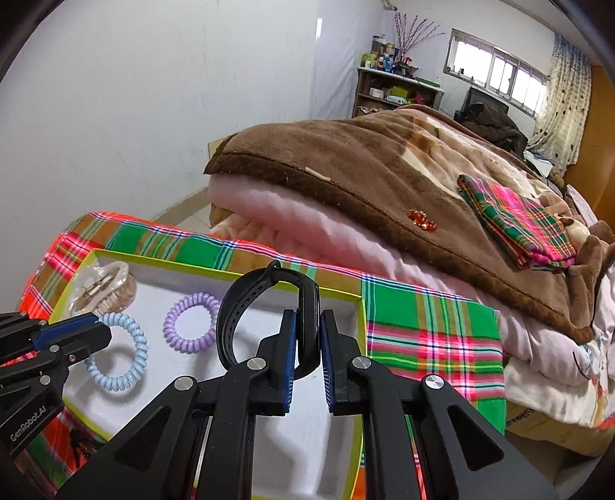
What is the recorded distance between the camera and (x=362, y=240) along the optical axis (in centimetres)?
30.6

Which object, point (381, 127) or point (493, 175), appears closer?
point (381, 127)

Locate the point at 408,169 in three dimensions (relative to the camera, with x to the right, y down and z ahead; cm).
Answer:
(20.5, -17.6, 41.6)

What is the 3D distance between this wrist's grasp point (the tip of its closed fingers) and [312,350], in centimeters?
2.7

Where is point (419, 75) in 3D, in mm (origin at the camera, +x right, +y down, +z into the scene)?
(1078, -1718, 1539)

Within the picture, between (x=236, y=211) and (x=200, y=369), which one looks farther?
(x=236, y=211)

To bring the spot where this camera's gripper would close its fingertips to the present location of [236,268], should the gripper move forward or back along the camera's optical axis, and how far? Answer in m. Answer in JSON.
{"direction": "forward", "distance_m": 0.088}

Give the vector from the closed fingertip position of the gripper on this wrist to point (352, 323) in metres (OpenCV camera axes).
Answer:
(0.034, 0.013, 0.042)

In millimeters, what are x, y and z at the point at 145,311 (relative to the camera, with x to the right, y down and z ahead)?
(-146, 49, 176)

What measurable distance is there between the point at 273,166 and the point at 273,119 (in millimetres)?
1080

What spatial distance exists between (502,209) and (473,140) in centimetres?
97.2

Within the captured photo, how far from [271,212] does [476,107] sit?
6.937 ft

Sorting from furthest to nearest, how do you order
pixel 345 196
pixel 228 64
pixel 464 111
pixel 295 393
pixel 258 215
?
pixel 464 111 → pixel 228 64 → pixel 258 215 → pixel 345 196 → pixel 295 393

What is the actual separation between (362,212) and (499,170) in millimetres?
743

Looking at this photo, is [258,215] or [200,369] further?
[258,215]

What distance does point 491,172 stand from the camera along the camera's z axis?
2.005 feet

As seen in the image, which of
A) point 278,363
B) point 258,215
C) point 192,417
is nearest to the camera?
point 192,417

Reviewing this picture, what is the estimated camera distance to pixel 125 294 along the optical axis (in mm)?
168

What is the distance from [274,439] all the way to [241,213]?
32.1 cm

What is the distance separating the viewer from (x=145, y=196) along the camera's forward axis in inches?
31.04

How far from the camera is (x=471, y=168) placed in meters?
0.558

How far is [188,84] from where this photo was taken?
66.1cm

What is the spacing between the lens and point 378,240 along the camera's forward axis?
12.08 inches

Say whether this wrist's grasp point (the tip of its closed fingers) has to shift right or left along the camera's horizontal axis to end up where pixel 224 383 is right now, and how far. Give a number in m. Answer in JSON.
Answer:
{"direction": "left", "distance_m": 0.027}

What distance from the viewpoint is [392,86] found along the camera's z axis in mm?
1588

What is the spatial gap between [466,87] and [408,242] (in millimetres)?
2312

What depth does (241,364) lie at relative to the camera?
75 mm
